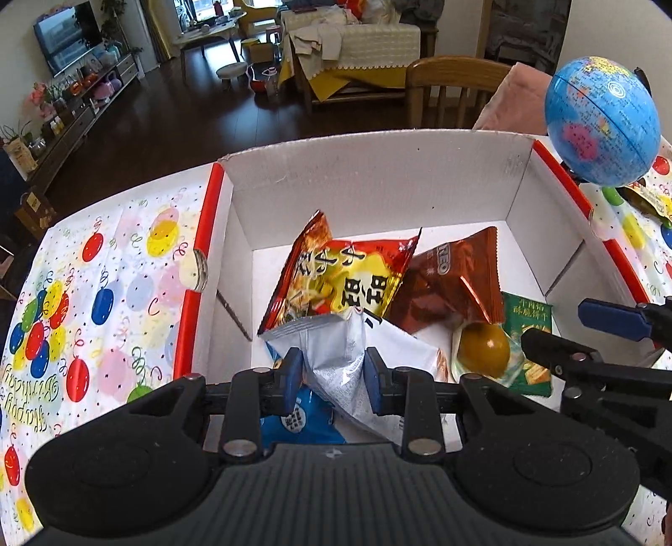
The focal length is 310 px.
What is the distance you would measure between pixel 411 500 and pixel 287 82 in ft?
7.14

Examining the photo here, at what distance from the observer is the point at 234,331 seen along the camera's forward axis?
0.21m

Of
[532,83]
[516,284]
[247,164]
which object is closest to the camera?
[247,164]

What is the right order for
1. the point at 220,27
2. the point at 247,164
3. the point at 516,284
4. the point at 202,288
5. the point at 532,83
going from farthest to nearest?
the point at 220,27 > the point at 532,83 > the point at 516,284 > the point at 247,164 > the point at 202,288

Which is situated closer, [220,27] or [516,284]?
[516,284]

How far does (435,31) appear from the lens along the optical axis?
1.29m

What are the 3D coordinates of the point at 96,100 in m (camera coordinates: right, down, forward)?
(-2.379, -1.812, 2.100)

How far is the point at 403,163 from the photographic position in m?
0.24

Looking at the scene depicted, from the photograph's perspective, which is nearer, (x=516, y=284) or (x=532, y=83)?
(x=516, y=284)

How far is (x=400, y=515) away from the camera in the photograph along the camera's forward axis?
0.135ft

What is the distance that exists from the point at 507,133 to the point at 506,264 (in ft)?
0.41

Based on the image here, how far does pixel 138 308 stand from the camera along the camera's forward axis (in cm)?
27.6

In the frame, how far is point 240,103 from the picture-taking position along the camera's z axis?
1991 mm

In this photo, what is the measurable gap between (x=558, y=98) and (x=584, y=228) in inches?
5.15

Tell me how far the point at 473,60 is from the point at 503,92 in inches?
4.21

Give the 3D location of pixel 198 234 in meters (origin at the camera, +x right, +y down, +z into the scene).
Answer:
(-0.079, -0.027, 0.173)

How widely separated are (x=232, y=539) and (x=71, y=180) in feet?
9.12

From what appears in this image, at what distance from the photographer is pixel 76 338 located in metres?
0.26

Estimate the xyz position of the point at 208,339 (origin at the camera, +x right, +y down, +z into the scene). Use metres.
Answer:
(-0.066, 0.031, 0.156)

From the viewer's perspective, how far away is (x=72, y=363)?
243 mm

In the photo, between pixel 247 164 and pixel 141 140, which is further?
pixel 141 140

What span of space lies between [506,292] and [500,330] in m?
0.06

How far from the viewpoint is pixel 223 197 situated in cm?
21.0
